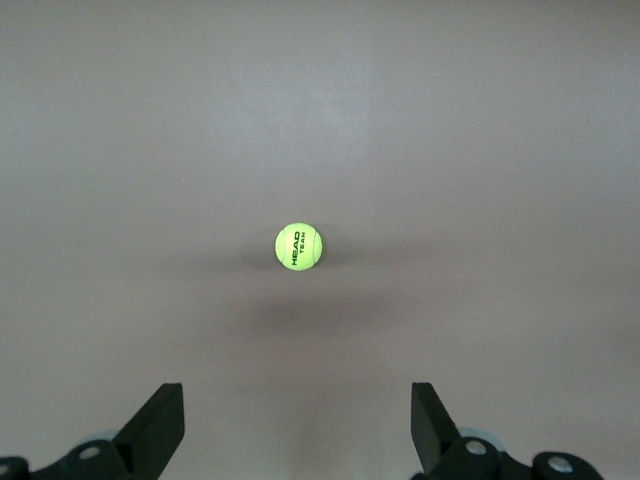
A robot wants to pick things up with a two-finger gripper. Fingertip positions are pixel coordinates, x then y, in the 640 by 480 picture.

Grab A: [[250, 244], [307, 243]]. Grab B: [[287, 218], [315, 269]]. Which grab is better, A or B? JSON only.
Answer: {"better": "B", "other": "finger_hits_object"}

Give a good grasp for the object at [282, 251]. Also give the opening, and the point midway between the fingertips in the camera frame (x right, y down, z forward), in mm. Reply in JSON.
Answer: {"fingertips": [[269, 238], [328, 251]], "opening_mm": 85, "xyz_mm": [-33, 1, 549]}

